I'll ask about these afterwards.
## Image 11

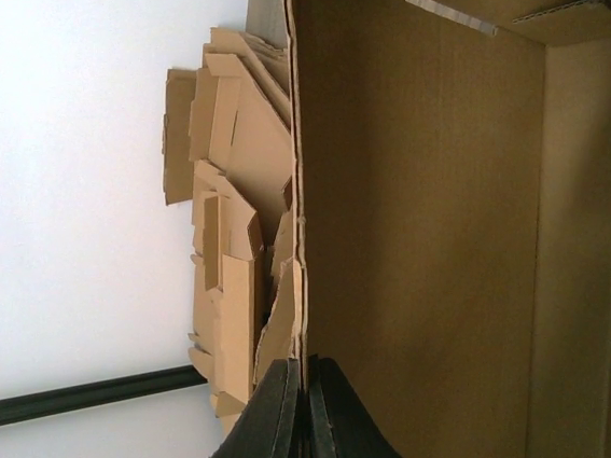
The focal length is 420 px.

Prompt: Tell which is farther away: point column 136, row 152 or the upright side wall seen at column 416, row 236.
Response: Point column 136, row 152

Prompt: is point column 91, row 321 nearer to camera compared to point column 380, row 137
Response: No

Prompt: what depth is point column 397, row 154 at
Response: ~4.8 inches

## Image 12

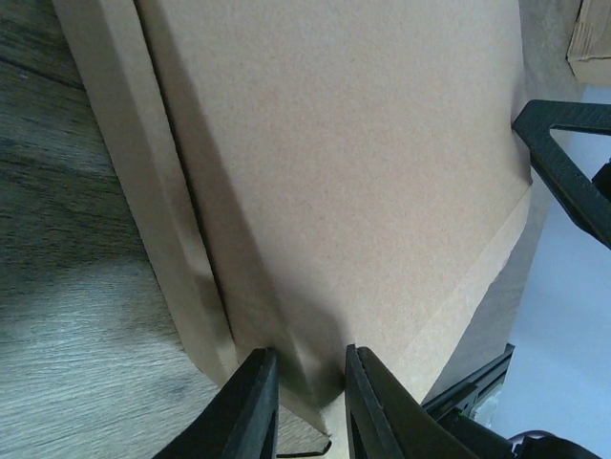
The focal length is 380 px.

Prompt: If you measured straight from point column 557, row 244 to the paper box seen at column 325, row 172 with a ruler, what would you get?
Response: ~25.0 inches

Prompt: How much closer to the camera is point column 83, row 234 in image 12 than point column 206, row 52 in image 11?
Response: 14.5 inches

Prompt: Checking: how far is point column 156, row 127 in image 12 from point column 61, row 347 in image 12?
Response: ~2.7 inches

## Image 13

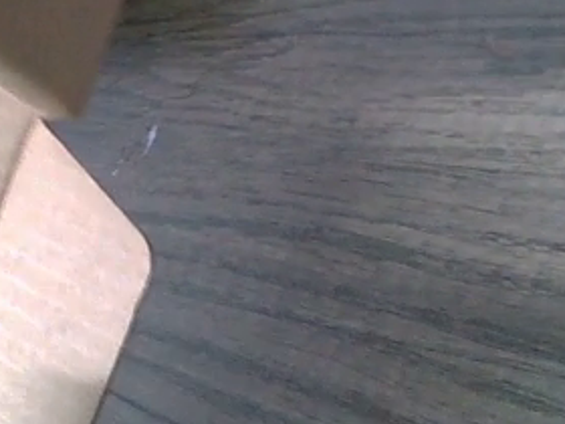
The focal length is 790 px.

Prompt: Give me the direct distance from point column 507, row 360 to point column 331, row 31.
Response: ~4.7 inches

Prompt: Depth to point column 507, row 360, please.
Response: ~6.8 inches

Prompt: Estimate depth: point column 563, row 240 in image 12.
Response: ~23.1 inches

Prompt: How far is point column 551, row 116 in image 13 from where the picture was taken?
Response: ~7.6 inches

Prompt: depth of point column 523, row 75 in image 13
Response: ~7.9 inches

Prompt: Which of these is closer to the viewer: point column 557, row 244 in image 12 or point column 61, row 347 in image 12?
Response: Point column 61, row 347 in image 12

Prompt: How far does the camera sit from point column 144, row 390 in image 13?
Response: ~8.7 inches

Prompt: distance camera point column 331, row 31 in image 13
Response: ~9.7 inches

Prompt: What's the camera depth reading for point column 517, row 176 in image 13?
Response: ~7.5 inches

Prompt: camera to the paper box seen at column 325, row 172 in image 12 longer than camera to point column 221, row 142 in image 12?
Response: Yes

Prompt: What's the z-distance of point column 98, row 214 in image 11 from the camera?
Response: ~23.5 inches

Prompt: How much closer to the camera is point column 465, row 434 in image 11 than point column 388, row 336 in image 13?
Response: 1.5 inches

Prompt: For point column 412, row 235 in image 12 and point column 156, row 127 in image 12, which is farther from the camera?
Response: Point column 412, row 235 in image 12

